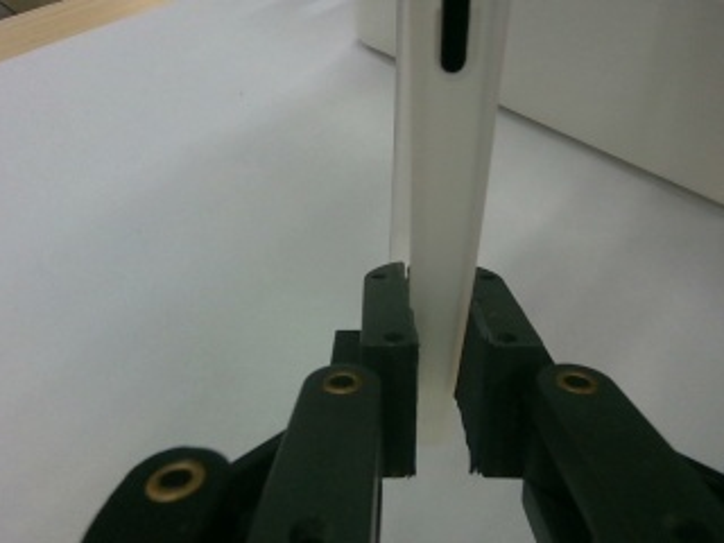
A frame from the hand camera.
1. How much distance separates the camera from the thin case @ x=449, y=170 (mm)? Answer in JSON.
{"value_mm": 70}
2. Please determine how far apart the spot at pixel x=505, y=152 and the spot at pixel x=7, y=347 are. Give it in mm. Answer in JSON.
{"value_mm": 248}
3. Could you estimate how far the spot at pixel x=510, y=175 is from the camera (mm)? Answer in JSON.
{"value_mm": 261}
